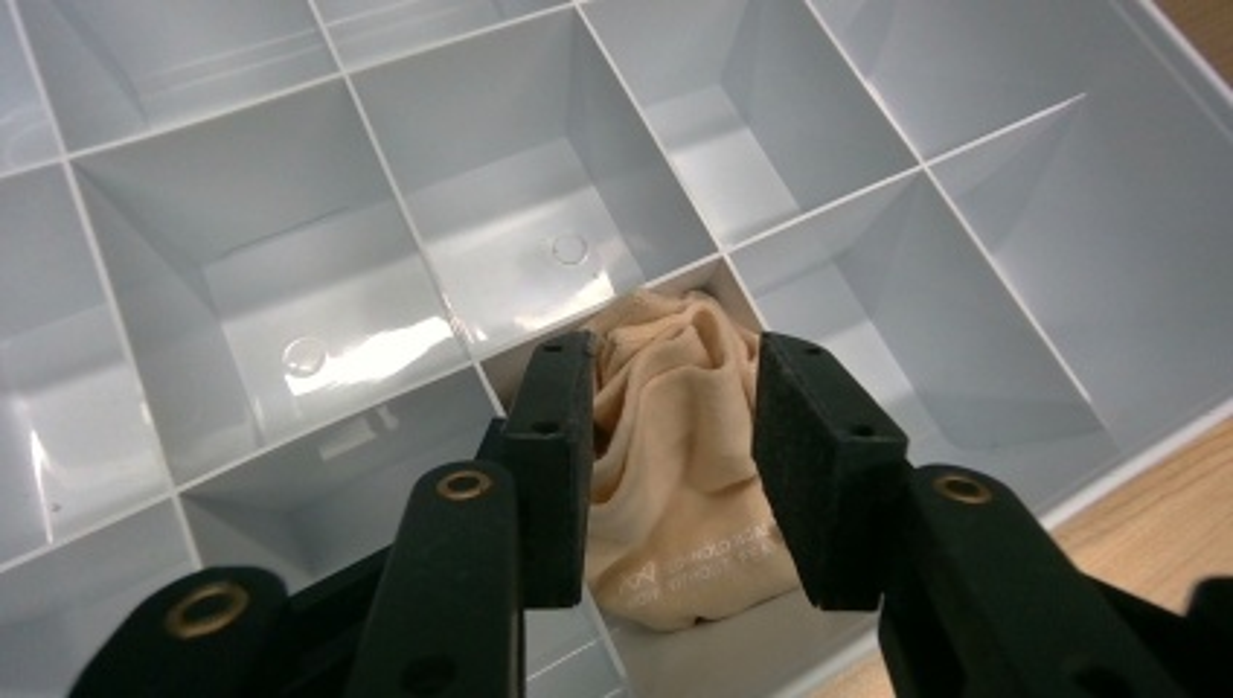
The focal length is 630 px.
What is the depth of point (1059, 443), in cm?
15.2
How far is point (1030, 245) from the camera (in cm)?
20.5
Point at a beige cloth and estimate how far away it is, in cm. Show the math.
Position in the image: (687, 554)
Opposite edges: (644, 291), (698, 618)
Span in pixels = √((698 - 644)² + (618 - 291)²) = 331 px
Real span ≈ 7.9 cm
Distance from the camera = focal length × real span / span in pixels = 630 × 7.9 / 331 = 15.0 cm
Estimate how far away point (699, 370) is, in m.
0.134
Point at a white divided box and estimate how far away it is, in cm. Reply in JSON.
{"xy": [341, 193], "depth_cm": 18.8}
